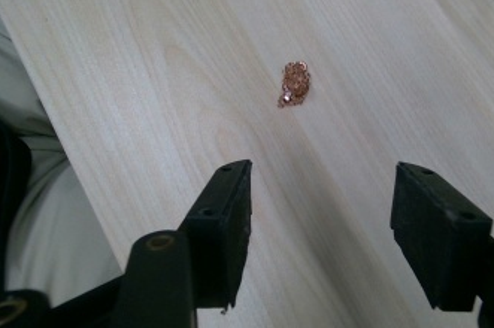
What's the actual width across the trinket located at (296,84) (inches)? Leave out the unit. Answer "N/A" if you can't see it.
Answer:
0.5
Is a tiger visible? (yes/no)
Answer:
no
